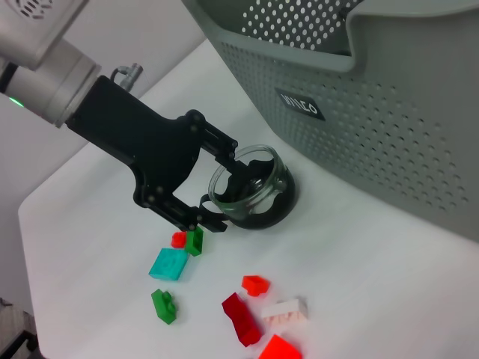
The span of the small green block at [165, 308] along its longest direction is 3.4 centimeters.
